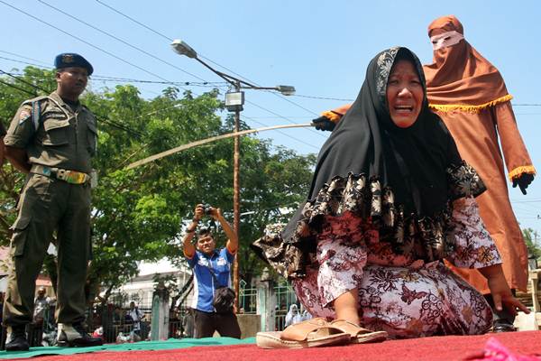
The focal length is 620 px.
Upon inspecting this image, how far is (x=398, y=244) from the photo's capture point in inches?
92.7

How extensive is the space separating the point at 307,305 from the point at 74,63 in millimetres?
2737

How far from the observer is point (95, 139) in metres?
4.54

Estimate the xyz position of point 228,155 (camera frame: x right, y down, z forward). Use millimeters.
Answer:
(-1323, -783, 19453)

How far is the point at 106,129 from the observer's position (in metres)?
16.7

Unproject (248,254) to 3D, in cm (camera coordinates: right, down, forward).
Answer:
(-101, 340, 2817)

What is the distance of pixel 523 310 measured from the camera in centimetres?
268

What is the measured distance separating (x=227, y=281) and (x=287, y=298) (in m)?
9.95

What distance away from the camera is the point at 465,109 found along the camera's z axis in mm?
4445

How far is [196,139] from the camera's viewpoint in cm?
1908

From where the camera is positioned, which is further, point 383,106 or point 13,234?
point 13,234

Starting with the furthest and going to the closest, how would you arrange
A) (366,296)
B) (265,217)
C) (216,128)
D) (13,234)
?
(265,217), (216,128), (13,234), (366,296)

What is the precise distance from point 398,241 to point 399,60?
31.1 inches

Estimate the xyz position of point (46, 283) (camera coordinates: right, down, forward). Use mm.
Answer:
(-15630, 7202, 43000)

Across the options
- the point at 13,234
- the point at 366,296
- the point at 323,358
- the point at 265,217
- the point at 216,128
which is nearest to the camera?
the point at 323,358

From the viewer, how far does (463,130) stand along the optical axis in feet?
14.3

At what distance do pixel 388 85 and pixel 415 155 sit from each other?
1.03 ft

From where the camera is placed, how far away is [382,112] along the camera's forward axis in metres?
2.52

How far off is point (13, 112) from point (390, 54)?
15128 mm

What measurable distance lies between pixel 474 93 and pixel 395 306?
266 cm

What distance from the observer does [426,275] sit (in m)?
2.44

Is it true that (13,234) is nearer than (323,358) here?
No
